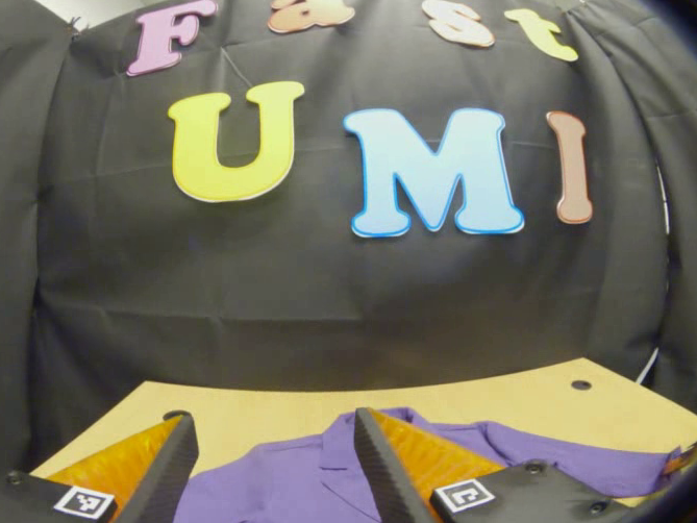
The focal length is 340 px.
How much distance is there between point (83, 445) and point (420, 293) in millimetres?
758

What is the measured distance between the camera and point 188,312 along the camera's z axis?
28.50 inches

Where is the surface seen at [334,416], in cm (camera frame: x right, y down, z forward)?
(-1.2, 34.7, 59.8)

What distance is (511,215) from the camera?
0.71 metres

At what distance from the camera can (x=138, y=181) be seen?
70.2 centimetres

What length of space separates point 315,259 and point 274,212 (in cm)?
15.2

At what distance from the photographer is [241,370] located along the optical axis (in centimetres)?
73.6

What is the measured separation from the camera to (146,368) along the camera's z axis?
0.73 metres

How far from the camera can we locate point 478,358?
0.74 meters

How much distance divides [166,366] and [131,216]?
0.46m

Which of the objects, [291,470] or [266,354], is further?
[266,354]

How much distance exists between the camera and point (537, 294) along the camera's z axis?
736 mm

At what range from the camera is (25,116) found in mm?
597

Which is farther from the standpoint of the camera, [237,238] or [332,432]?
[237,238]

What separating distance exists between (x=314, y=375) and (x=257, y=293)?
25.8 centimetres

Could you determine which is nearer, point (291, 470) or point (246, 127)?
point (291, 470)

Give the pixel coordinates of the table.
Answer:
[543,404]

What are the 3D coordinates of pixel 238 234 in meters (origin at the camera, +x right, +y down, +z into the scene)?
(-0.248, -0.070, 0.720)
